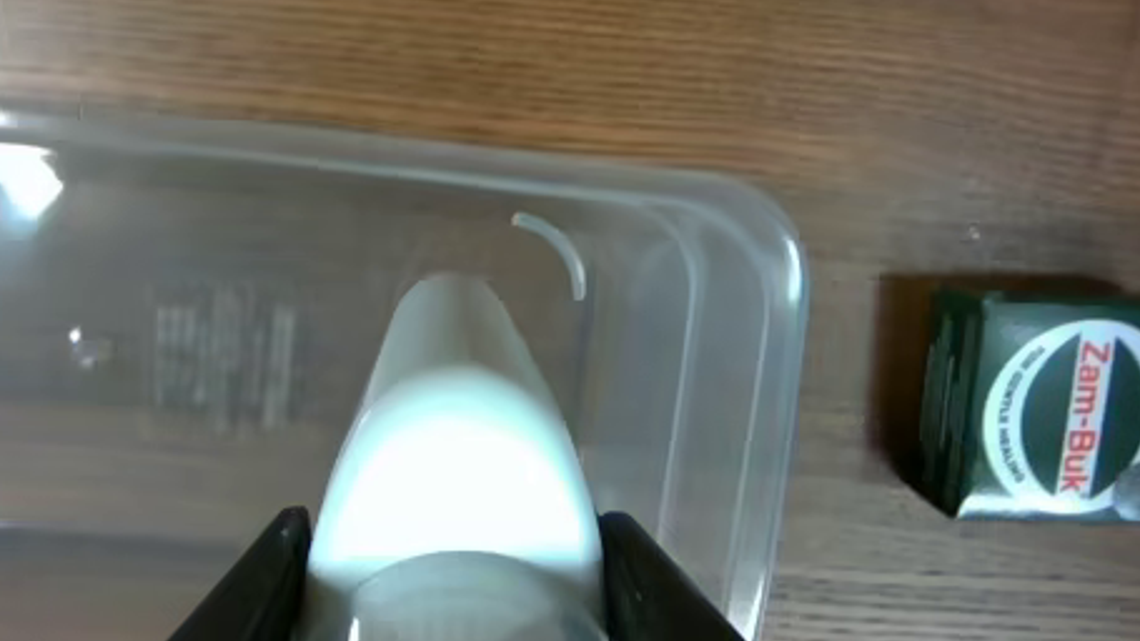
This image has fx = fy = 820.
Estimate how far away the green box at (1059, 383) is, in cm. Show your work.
Real size ≈ 6.2 cm
Endpoints: (1054, 516), (1063, 298)
Size in pixels = √((1063 - 1054)² + (516 - 298)²) = 218 px
Depth = focal length × real size / size in pixels = 820 × 6.2 / 218 = 23.3 cm
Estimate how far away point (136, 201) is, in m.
0.229
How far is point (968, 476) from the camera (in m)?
0.223
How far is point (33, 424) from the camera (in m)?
0.235
